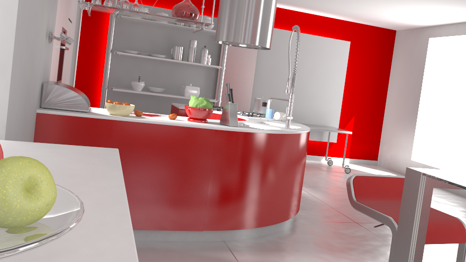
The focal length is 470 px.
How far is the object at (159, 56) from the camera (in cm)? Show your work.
Endpoints: (150, 54), (166, 56)
Physical size: about 22.9 cm
Apparent size = sqrt((166 - 150)^2 + (56 - 54)^2) = 16 px
Depth = focal length * physical size / apparent size = 470 * 22.9 / 16 = 672.7 cm
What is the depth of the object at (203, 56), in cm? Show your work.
Endpoints: (205, 46), (203, 64)
Physical size: about 27.0 cm
Apparent size = sqrt((205 - 203)^2 + (64 - 46)^2) = 18 px
Depth = focal length * physical size / apparent size = 470 * 27.0 / 18 = 705.0 cm
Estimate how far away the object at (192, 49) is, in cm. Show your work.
Endpoints: (193, 39), (190, 62)
Physical size: about 33.4 cm
Apparent size = sqrt((193 - 190)^2 + (62 - 39)^2) = 23 px
Depth = focal length * physical size / apparent size = 470 * 33.4 / 23 = 682.5 cm
